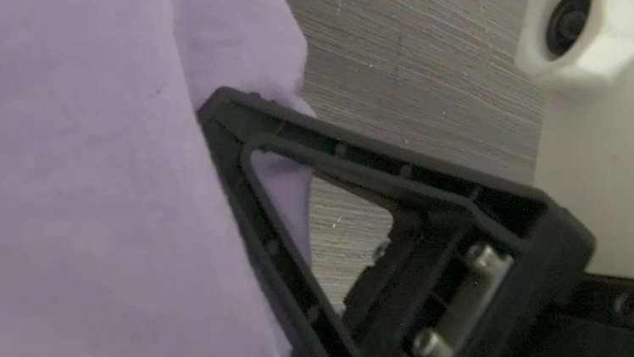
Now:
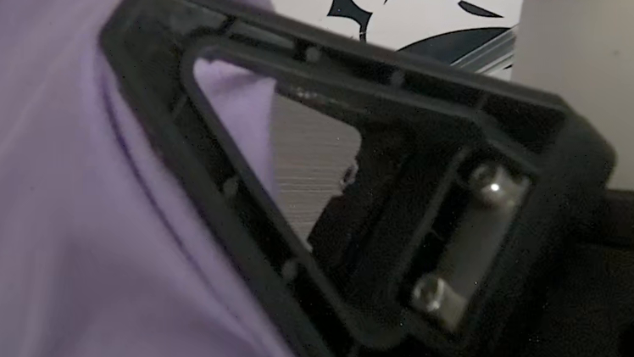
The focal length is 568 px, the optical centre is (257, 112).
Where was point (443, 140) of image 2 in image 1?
moved
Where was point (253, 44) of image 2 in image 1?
moved
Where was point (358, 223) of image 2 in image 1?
moved
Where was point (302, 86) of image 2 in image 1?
moved
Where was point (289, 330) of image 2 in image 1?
moved
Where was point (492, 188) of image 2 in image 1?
moved
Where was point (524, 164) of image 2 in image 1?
moved
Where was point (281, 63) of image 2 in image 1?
moved
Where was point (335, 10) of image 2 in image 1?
out of view
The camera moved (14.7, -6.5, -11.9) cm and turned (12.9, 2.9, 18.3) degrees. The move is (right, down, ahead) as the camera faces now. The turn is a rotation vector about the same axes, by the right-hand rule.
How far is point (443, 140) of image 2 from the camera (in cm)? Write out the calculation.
Match in image 1: it moved, so can't triangulate
Depth ≈ 10.6 cm
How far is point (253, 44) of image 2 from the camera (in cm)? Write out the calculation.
Match in image 1: it moved, so can't triangulate
Depth ≈ 9.8 cm
